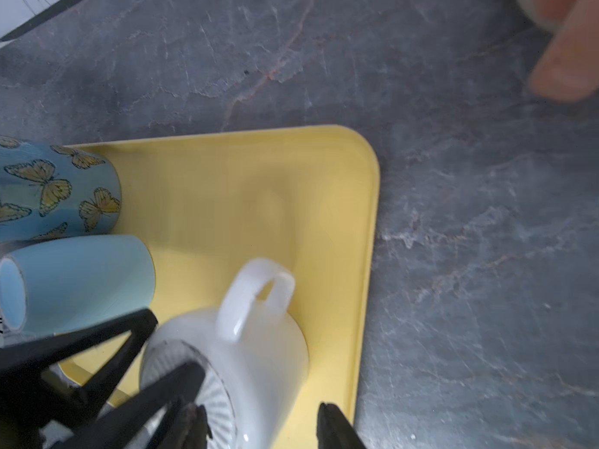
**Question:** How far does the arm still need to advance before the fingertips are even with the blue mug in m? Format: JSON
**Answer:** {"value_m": 0.179}

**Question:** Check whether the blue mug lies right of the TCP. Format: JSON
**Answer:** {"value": false}

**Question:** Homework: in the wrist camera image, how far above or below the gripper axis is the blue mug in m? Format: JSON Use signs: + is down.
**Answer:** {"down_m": -0.028}

